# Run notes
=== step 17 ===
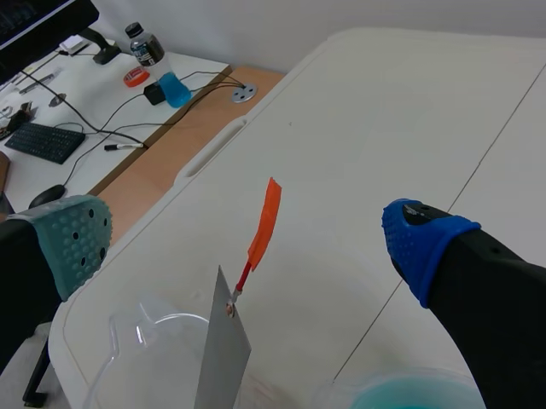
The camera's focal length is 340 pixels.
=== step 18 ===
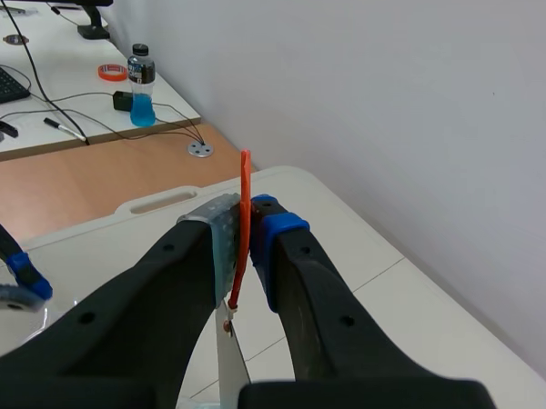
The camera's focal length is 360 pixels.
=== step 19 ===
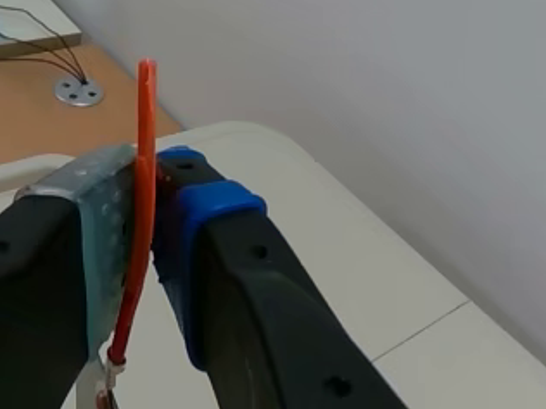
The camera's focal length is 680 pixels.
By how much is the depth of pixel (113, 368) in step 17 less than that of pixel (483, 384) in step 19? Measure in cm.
22.7 cm
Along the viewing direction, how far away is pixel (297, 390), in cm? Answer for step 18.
4.4 cm
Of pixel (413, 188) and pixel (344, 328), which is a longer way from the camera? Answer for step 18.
pixel (413, 188)
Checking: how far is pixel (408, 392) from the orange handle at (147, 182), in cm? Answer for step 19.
41.3 cm
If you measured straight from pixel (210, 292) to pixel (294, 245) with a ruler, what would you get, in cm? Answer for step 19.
46.5 cm
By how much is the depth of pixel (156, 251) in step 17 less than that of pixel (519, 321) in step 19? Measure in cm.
34.4 cm
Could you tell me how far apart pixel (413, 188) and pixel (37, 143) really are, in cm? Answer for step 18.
87.1 cm
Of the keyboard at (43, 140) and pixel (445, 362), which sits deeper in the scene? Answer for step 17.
the keyboard at (43, 140)
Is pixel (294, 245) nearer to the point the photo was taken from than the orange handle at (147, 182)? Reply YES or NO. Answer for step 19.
NO
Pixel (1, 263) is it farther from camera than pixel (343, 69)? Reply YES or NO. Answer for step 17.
NO
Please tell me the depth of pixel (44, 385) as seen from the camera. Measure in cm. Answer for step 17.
140.2 cm
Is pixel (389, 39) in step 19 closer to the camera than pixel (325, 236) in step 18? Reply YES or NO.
NO
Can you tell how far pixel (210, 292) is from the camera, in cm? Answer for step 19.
10.0 cm
